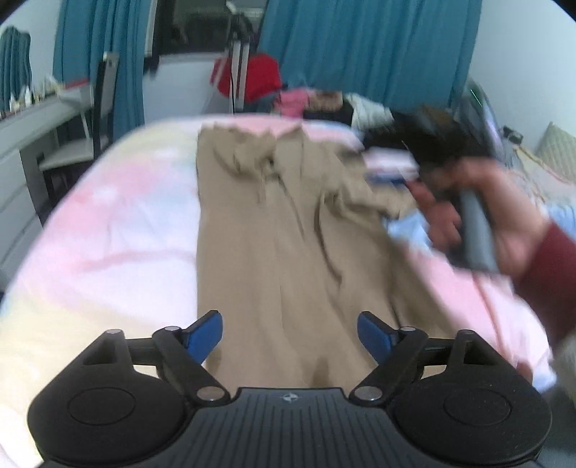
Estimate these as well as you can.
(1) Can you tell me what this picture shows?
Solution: A tan garment is spread out on a bed with a pastel cover, with black gripper jaws in the foreground and a blurry hand holding a dark device on the right.
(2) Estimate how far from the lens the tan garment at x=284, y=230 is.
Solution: 364 mm
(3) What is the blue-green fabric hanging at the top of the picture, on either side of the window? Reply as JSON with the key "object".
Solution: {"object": "curtains"}
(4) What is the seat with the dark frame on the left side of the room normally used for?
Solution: A chair is normally used for sitting on.
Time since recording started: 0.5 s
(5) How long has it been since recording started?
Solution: It has been 0.5 s since recording started.
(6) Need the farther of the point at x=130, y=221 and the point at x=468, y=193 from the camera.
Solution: the point at x=130, y=221
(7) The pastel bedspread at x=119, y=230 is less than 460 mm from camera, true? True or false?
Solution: true
